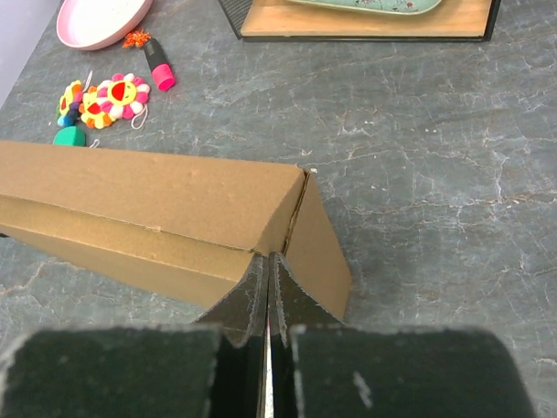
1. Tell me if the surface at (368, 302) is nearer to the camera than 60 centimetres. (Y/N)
Y
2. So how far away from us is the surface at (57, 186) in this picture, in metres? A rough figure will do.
roughly 0.20 metres
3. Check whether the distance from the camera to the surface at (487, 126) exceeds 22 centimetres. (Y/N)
Y
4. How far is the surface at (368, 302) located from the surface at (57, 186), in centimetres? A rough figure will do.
roughly 25 centimetres
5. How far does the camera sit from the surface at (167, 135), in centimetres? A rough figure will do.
roughly 46 centimetres
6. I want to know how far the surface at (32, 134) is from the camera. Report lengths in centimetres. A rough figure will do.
roughly 56 centimetres
